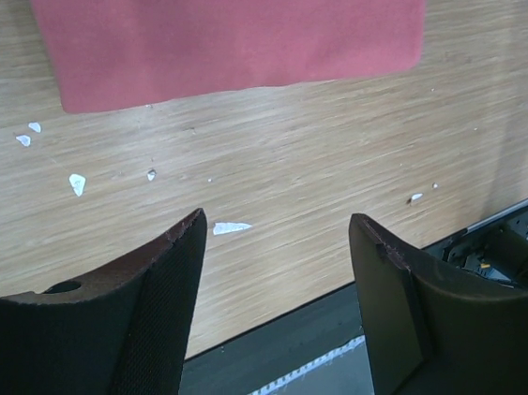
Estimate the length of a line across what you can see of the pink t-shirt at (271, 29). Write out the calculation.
Actual span ≈ 28.4 cm
Edge pixels: (40, 29), (423, 29)
Span in the image = 423 − 40 = 383 px
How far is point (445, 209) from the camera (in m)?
0.473
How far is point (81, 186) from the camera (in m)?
0.247
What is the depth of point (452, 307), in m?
0.062
